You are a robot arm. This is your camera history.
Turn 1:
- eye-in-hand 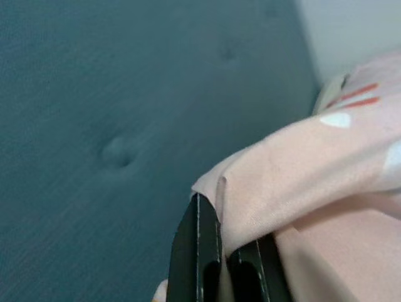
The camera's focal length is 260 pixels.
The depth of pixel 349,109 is 11.4 cm.
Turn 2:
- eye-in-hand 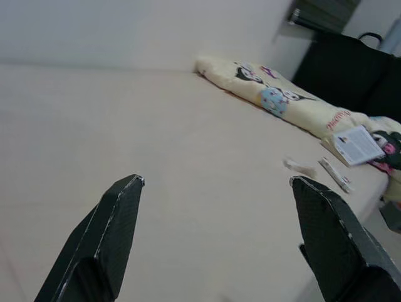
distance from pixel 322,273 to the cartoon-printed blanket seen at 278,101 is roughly 99.0 cm
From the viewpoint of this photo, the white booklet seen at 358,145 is 97.6 cm away.
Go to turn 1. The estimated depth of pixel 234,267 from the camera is 7.0 cm.
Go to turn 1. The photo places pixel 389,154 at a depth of 9.1 cm.
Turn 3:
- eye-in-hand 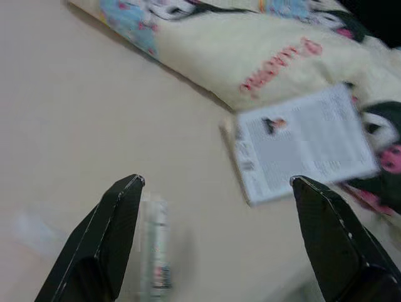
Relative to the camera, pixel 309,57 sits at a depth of 41.1 cm.
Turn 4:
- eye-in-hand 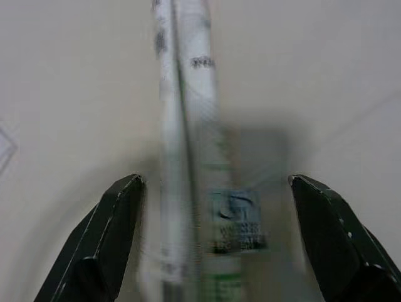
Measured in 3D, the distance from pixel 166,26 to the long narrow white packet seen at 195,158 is 5.8 cm.
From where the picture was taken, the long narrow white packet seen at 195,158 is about 9.4 cm away.
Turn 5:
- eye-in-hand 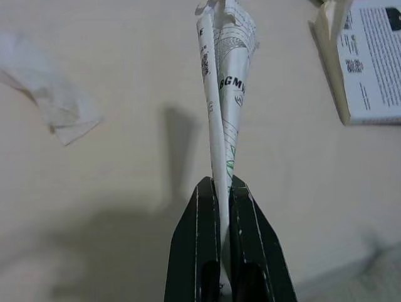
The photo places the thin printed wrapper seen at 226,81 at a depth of 9.8 cm.
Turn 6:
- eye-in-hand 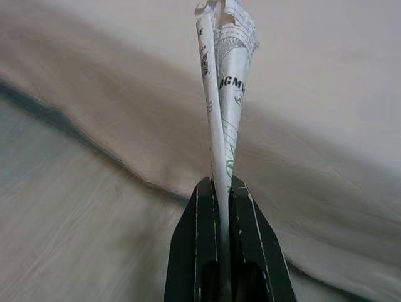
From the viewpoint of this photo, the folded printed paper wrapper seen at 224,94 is 9.6 cm away.
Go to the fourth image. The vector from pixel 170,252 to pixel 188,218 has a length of 1.3 cm.
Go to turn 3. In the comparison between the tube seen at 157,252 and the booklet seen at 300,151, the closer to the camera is the tube.
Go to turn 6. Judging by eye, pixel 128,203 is 60.2 cm from the camera.
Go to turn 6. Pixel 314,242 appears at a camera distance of 28.3 cm.
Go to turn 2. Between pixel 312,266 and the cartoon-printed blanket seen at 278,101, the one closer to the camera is pixel 312,266.
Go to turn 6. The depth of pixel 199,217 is 7.4 cm.
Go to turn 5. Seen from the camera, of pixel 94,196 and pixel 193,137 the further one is pixel 193,137.
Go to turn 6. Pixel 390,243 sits 22.6 cm from the camera.
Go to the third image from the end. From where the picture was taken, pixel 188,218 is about 8.9 cm away.
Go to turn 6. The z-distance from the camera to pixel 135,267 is 53.6 cm.
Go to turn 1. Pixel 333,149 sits 9.4 cm from the camera.
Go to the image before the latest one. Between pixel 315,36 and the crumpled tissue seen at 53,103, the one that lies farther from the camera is pixel 315,36.
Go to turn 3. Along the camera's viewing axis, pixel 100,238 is 7.1 cm out.
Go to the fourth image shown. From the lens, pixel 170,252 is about 8.6 cm away.
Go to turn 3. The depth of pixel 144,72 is 49.3 cm.
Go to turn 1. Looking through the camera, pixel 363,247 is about 9.6 cm away.
